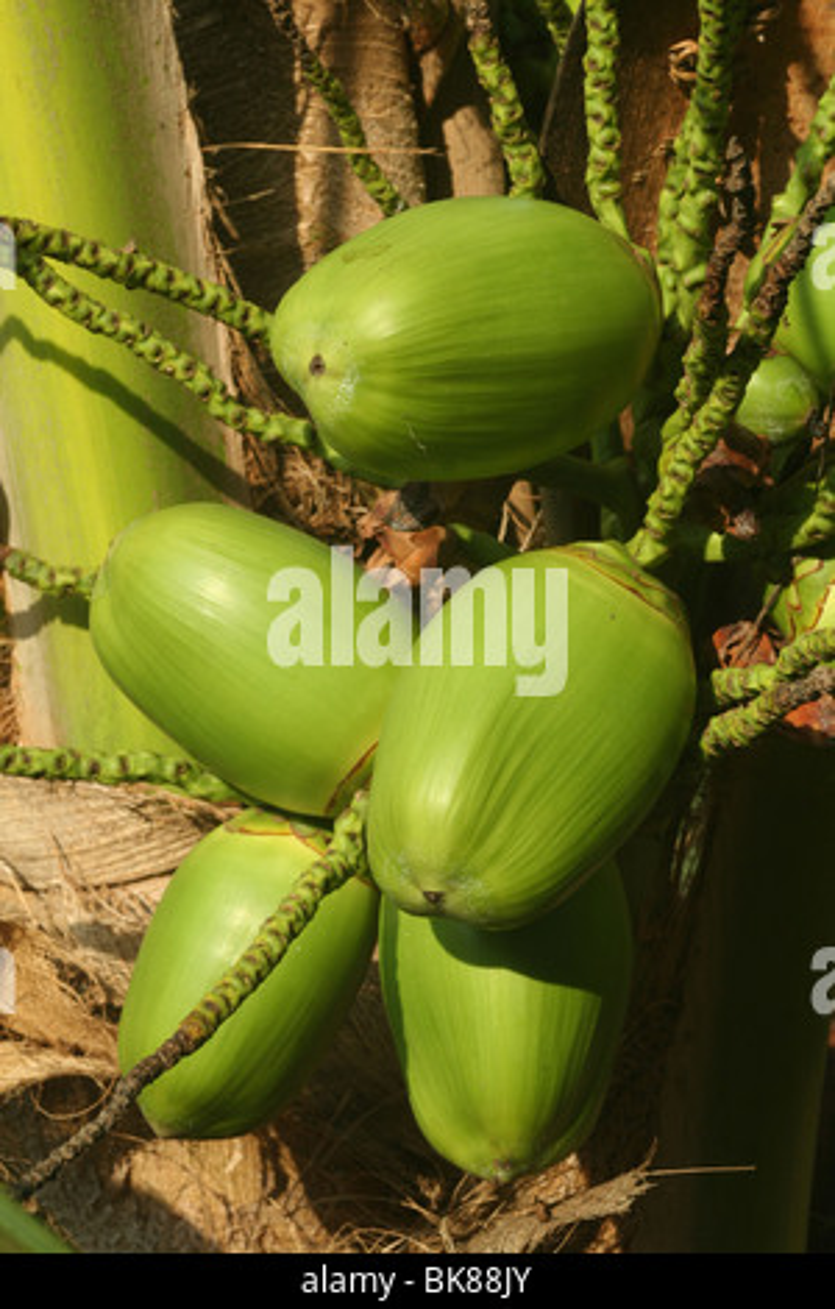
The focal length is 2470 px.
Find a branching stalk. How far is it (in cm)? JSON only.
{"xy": [162, 357], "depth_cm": 144.1}
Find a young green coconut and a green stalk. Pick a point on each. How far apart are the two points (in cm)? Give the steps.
Young green coconut: pixel (468, 338), depth ≈ 133.0 cm
Green stalk: pixel (224, 990), depth ≈ 128.8 cm
Gap in the image plane ≈ 36.9 cm
Depth gap = 133.0 - 128.8 = 4.2 cm
Distance = √(gap in the image plane² + depth gap²) = √(36.9² + 4.2²) = 37.1 cm
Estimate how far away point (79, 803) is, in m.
1.640
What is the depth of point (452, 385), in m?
1.335
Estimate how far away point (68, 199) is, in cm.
158.6
